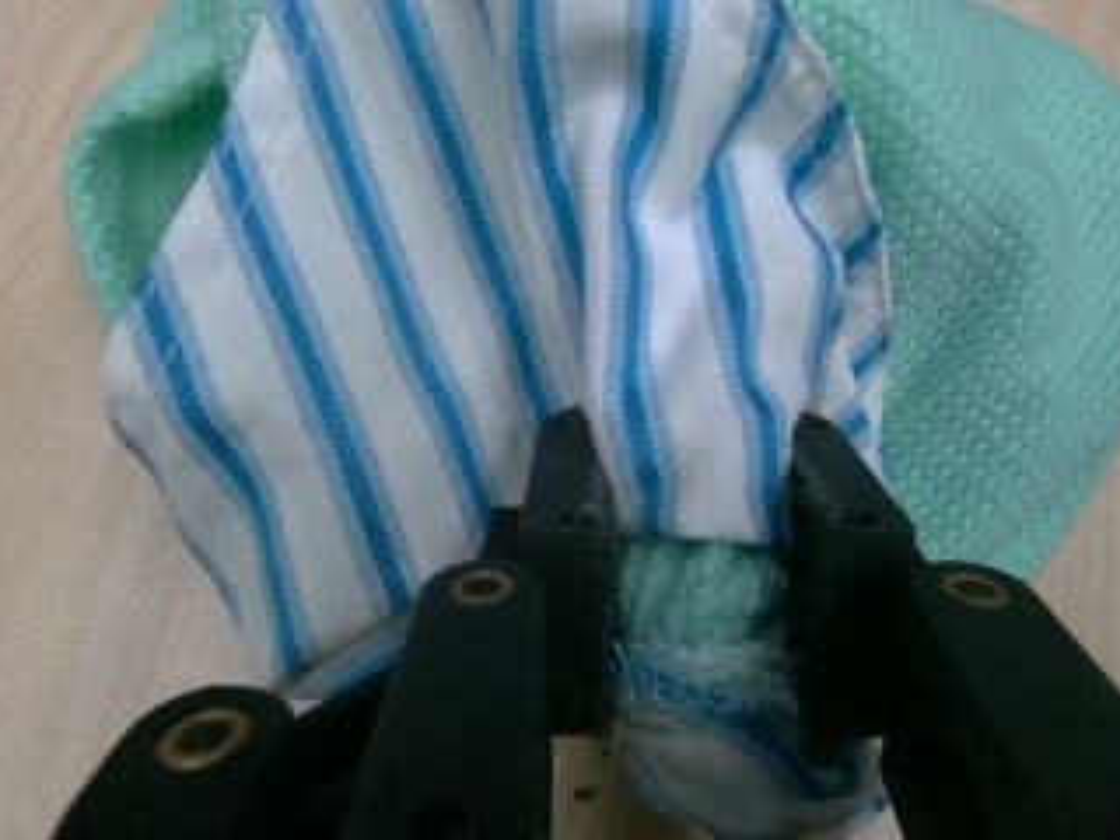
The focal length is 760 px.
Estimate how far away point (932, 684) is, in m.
0.07
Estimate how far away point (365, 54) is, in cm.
9.1
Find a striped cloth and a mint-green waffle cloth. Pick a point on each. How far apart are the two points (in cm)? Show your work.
Striped cloth: at (530, 211), depth ≈ 9.2 cm
Mint-green waffle cloth: at (1076, 222), depth ≈ 11.2 cm
Offset in the image plane ≈ 7.9 cm
Depth offset = 11.2 − 9.2 = 2.0 cm
Straight-line distance = √(offset in the image plane² + depth offset²) = √(7.9² + 2.0²) = 8.1 cm
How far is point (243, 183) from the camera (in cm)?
8.9
